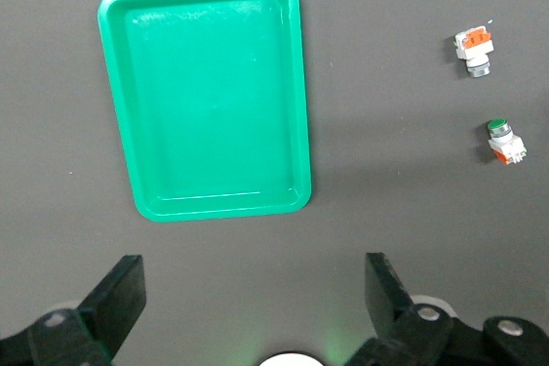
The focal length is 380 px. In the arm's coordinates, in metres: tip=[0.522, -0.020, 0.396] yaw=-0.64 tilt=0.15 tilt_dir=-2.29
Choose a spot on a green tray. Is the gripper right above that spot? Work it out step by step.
Green tray: at (204, 56)
Going straight down, the gripper lands at: (275, 113)
Gap right in the image ≈ -0.099 m
Gap up in the image ≈ 0.085 m
Image right, in the arm's axes = (cos(yaw), sin(yaw)) = (cos(-0.64), sin(-0.64)) = (0.802, -0.597)
Image up, in the arm's axes = (-sin(yaw), cos(yaw)) = (0.597, 0.802)
Move = gap right * image right + gap up * image up = -0.099 * (0.802, -0.597) + 0.085 * (0.597, 0.802) = (-0.029, 0.127) m
New position = tip + move = (0.522, -0.020) + (-0.029, 0.127) = (0.493, 0.107) m
Distance to move = sqrt((-0.029)^2 + 0.127^2) = 0.130 m
Lined up (within 0.02 m)? 0.130 >= 0.02, so no
